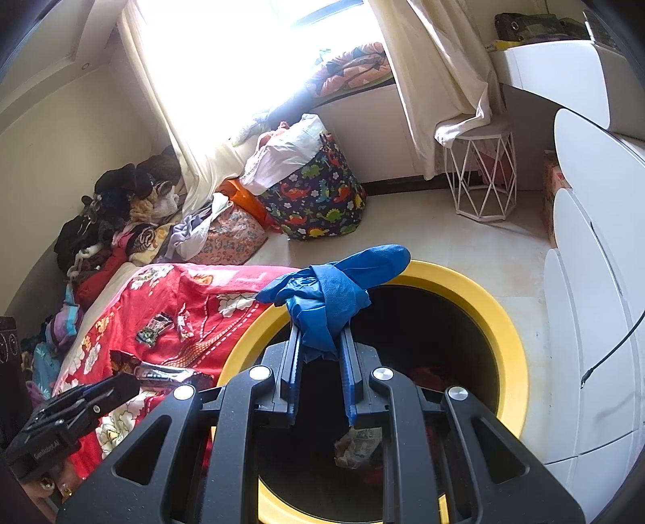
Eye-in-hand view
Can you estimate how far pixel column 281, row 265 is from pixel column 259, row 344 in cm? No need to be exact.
Approximately 113 centimeters.
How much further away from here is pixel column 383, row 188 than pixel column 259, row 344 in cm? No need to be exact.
Approximately 117 centimeters.
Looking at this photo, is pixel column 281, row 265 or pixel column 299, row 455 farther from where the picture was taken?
Pixel column 281, row 265.
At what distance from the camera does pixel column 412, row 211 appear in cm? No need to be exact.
Approximately 123 centimeters.
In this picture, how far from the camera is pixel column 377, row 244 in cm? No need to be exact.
Approximately 117 centimeters.
